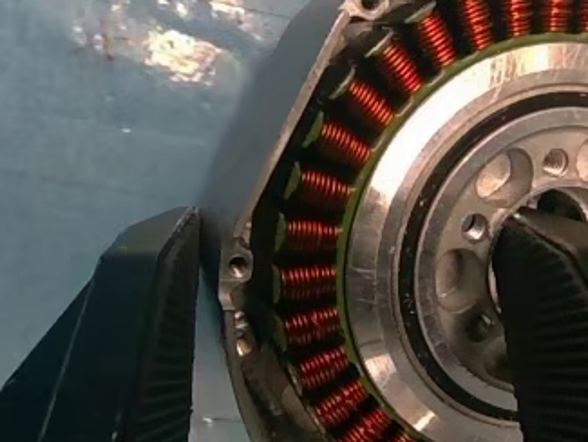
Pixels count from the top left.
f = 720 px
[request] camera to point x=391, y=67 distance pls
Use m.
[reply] 0.094
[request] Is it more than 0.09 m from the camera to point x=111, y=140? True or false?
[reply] True
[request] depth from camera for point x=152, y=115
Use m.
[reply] 0.116
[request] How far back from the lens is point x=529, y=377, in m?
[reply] 0.090
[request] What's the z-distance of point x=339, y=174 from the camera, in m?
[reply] 0.097
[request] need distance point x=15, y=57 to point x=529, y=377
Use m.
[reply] 0.088
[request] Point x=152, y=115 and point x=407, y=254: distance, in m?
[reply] 0.048
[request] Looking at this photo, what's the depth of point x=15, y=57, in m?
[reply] 0.110
